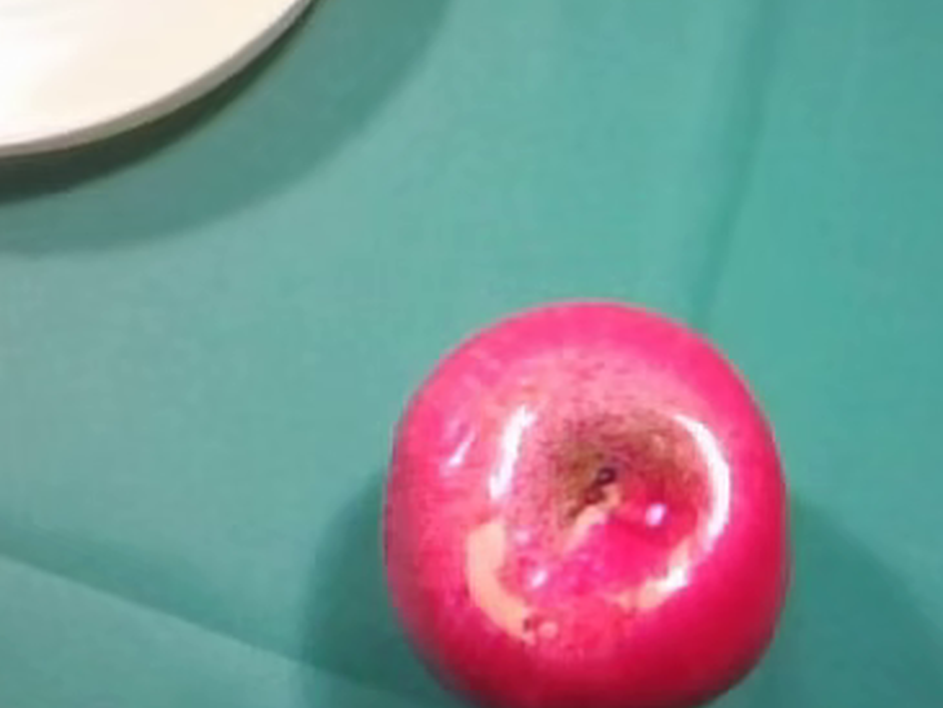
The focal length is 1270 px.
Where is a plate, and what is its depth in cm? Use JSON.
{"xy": [11, 6], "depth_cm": 29.8}
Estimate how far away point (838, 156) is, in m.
0.301
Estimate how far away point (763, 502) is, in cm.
21.4
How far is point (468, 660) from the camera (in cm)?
20.8
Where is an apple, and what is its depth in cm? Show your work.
Pixel: (585, 510)
Edge pixels: (383, 521), (786, 521)
Size in the image = 786 - 383 = 403 px
Physical size ≈ 6.9 cm
Depth = focal length · physical size / size in the image = 1270 · 6.9 / 403 = 21.7 cm
